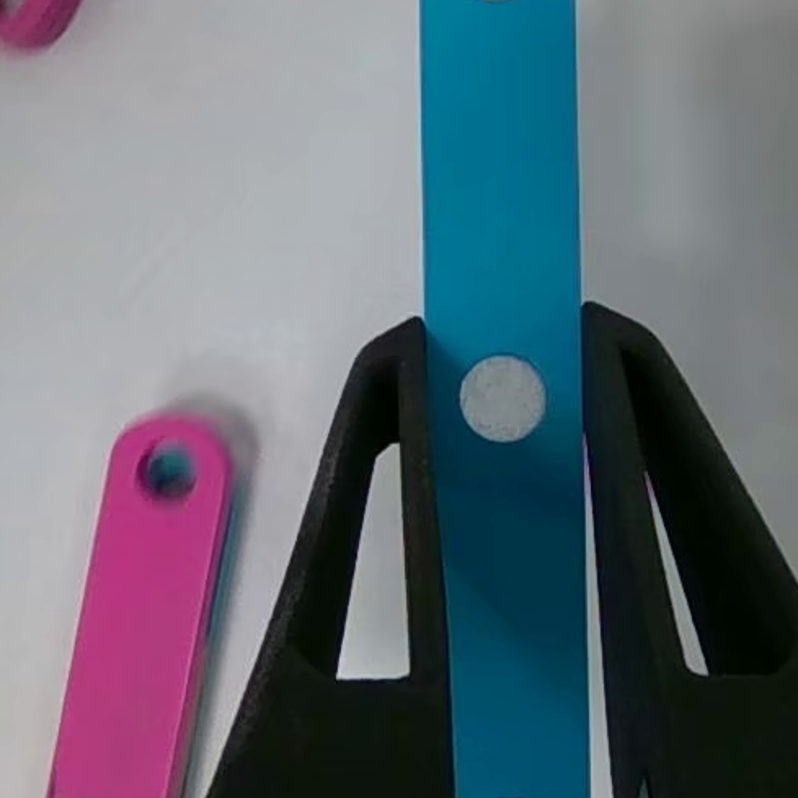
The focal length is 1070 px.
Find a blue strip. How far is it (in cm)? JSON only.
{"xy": [496, 43], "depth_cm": 12.7}
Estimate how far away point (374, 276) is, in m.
0.173
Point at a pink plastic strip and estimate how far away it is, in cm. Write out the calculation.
Location: (119, 764)
Opposite edges: (67, 677), (194, 701)
Size in the image = √((194 − 67)² + (701 − 677)²) = 129 px
True size ≈ 2.0 cm
Distance = focal length × true size / size in the image = 1070 × 2.0 / 129 = 16.6 cm
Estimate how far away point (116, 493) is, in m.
0.165
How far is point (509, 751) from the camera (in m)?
0.126
